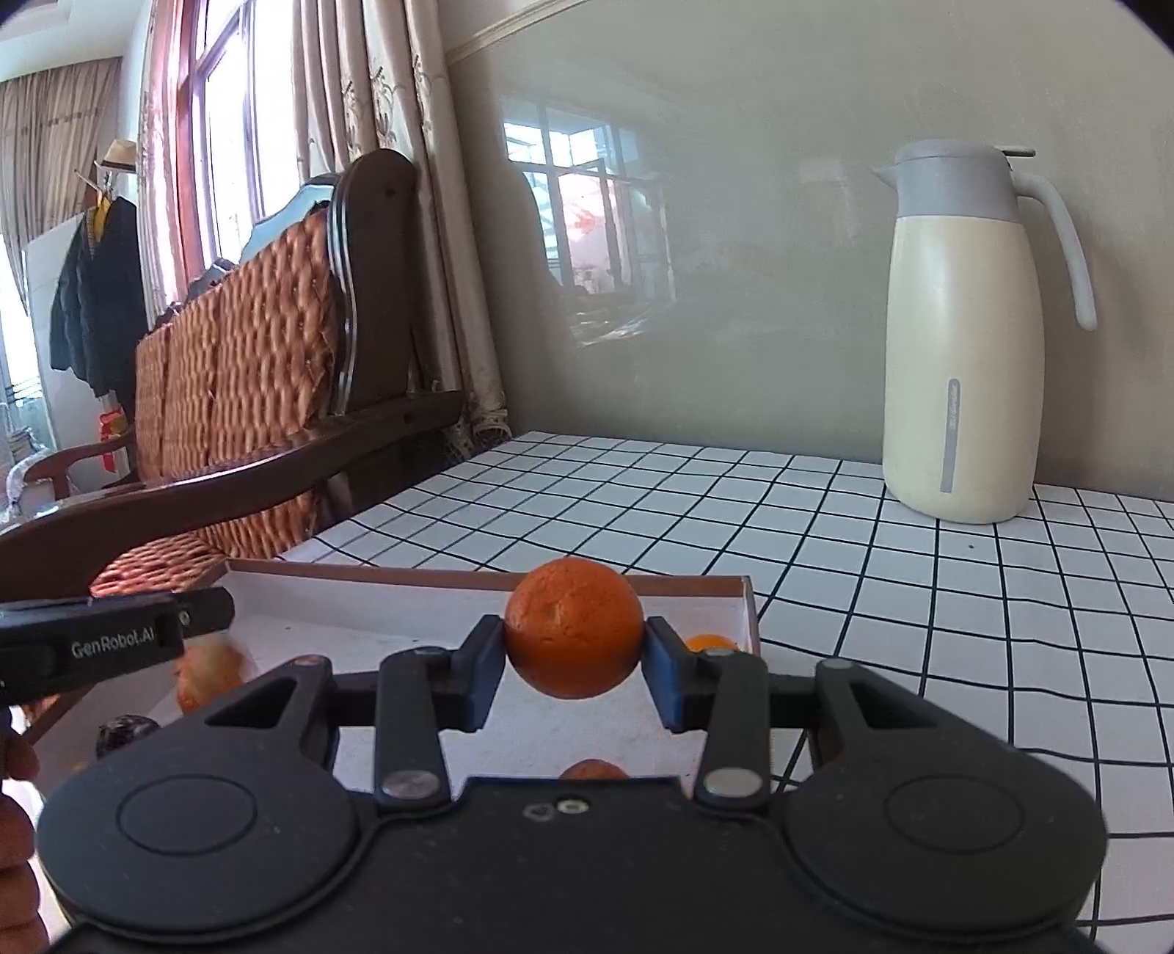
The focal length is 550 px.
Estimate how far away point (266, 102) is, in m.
0.990
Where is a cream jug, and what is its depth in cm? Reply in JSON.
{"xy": [962, 331], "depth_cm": 28.2}
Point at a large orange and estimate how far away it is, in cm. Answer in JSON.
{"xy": [573, 635], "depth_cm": 13.1}
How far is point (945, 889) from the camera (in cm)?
3.4
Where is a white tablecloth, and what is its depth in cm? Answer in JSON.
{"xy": [881, 588], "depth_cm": 28.1}
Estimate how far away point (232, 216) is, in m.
1.307
